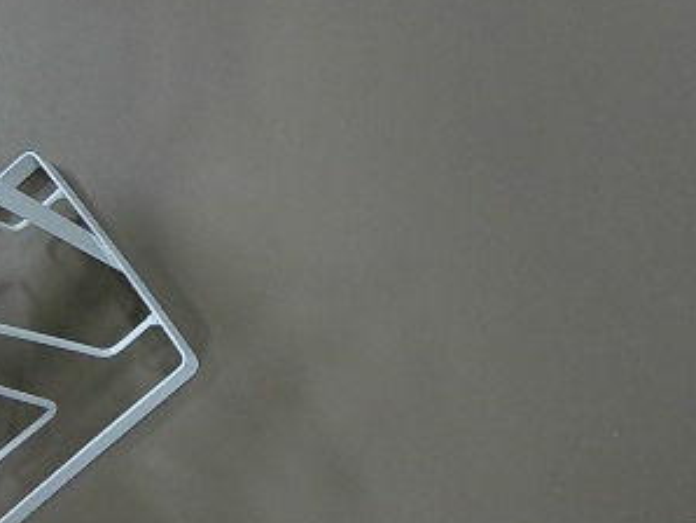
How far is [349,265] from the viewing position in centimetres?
45.9

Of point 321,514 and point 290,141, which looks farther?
point 290,141

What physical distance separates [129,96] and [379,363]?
176mm

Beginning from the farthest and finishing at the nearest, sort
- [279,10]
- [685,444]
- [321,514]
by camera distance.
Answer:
[279,10], [321,514], [685,444]

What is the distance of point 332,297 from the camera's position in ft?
1.500

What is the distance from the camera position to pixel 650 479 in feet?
1.339

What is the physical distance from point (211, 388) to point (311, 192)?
0.309ft

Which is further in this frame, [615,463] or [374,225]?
[374,225]

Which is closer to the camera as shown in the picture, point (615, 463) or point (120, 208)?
point (615, 463)

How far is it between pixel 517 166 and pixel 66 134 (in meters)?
0.211

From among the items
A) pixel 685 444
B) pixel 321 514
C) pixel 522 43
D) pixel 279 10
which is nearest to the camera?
pixel 685 444

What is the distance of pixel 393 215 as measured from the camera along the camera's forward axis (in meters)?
0.460

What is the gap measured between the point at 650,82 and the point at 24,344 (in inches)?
11.53

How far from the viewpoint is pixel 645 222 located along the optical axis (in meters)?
0.432

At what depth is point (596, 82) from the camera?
0.452 m

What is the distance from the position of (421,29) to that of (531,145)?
0.245 ft

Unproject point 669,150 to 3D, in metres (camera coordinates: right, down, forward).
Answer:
(0.130, -0.045, 0.438)

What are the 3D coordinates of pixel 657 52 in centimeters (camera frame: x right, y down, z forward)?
(12.9, -8.7, 44.9)

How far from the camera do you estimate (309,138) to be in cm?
47.8

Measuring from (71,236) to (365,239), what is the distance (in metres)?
0.120

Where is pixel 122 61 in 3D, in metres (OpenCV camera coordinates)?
(-0.106, -0.094, 0.512)

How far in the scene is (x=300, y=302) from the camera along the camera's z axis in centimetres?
46.0

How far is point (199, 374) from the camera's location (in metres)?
0.463
